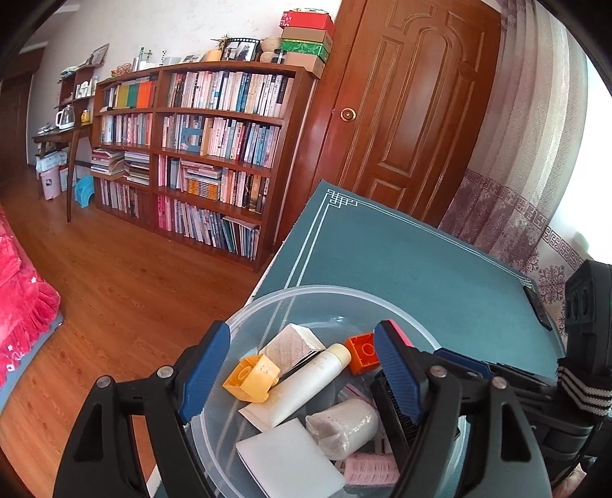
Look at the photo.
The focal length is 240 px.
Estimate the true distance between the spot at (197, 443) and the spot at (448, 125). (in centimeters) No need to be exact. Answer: 133 centimeters
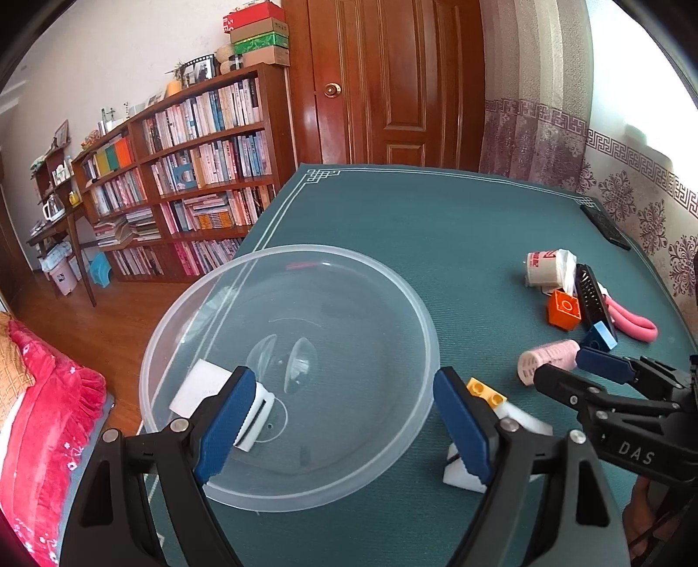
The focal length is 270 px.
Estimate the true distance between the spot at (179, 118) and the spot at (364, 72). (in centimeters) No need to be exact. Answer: 86 centimeters
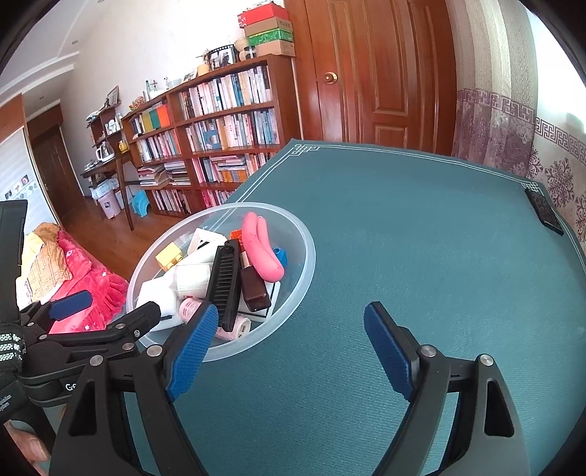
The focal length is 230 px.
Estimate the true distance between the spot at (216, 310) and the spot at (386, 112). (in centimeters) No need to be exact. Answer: 120 centimeters
